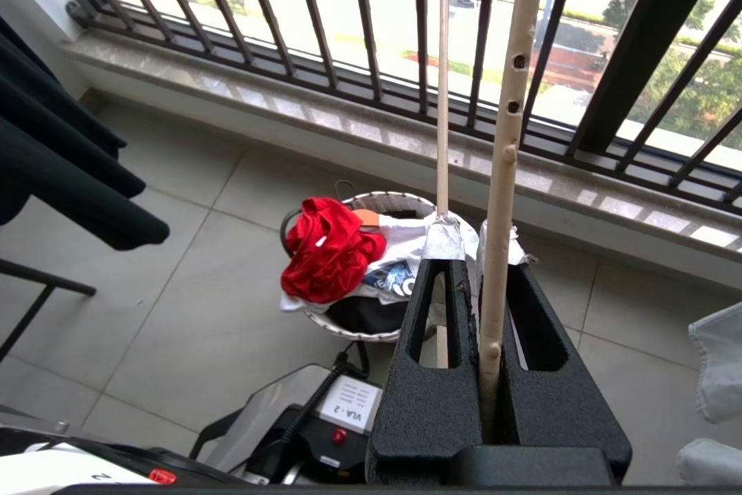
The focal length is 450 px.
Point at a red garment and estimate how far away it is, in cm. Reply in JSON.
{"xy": [324, 272], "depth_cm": 90.1}
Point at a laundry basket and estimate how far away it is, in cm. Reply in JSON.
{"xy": [385, 201], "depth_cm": 106.7}
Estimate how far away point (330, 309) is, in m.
1.023
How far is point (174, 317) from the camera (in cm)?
130.0
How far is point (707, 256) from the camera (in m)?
1.108
